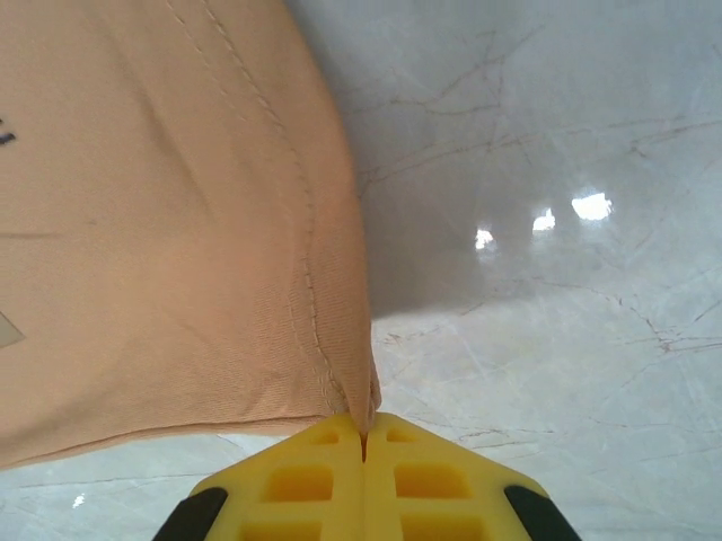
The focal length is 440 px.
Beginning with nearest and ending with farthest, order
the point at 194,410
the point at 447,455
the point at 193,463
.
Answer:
the point at 447,455, the point at 194,410, the point at 193,463

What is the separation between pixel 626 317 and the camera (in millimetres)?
102

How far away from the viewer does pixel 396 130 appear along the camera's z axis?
8.8 cm

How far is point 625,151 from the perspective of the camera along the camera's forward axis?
84mm

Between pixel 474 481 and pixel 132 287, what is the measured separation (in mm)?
98

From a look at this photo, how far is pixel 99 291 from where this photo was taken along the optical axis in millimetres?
121

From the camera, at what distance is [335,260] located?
0.328 ft

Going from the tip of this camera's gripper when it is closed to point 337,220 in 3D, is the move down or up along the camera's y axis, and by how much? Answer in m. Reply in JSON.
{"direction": "up", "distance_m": 0.046}

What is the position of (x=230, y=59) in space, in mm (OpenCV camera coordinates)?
(-24, -42, 86)

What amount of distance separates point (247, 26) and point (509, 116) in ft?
0.17

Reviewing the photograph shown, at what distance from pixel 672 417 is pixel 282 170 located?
0.12 meters

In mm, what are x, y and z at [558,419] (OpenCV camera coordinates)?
(56, 41, 122)

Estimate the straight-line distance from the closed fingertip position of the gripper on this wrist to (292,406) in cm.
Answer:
3.9

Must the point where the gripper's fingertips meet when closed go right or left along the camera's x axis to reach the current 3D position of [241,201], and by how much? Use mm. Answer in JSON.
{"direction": "left", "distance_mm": 27}

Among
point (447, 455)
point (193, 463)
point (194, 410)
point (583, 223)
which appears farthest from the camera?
point (193, 463)

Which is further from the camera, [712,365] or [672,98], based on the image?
[712,365]

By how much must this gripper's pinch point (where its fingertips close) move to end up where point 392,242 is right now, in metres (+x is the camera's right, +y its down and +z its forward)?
(0.007, -0.042, 0.009)

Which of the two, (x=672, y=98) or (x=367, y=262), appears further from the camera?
(x=367, y=262)

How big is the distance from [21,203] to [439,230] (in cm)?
10.3

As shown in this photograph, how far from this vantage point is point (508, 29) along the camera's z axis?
0.251 feet

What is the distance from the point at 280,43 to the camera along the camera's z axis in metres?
0.08

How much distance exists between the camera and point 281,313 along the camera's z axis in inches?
4.40

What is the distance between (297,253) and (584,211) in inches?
2.46

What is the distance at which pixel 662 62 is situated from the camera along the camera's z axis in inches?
2.98

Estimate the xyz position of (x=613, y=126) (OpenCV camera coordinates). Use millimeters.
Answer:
(48, -27, 82)

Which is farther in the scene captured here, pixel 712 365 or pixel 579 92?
pixel 712 365

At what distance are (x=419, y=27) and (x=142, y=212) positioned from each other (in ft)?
0.24
